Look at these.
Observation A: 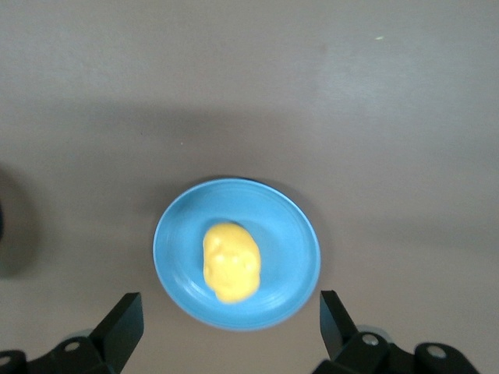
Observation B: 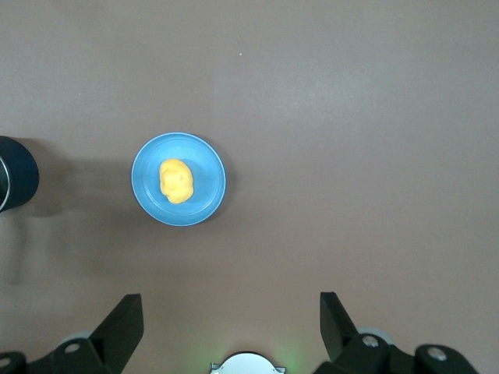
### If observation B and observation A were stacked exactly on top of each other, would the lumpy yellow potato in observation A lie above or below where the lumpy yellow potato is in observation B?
below

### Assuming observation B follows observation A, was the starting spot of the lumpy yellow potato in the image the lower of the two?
yes

